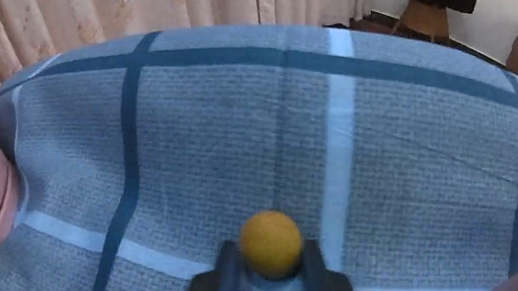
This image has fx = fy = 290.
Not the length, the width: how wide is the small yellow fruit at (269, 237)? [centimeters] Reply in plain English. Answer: To grasp the small yellow fruit at (269, 237), the gripper must open about 2.4 cm.
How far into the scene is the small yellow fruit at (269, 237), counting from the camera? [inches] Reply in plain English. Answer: From where the picture was taken, the small yellow fruit at (269, 237) is about 4.4 in away.
